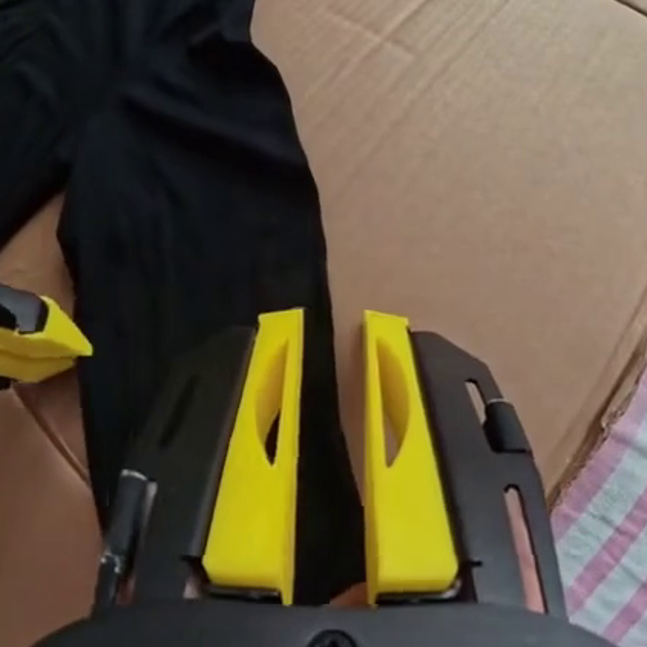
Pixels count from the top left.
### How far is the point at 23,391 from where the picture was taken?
Approximately 36.2 centimetres.

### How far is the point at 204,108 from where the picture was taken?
Approximately 37.6 centimetres.

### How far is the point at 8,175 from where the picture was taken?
Approximately 41.5 centimetres.

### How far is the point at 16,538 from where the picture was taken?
Approximately 33.2 centimetres.

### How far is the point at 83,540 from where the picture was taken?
Approximately 32.0 centimetres.

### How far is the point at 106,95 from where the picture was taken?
Approximately 40.9 centimetres.

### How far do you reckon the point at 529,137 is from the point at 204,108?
Approximately 29.6 centimetres.

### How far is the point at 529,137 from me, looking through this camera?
Approximately 32.1 centimetres.

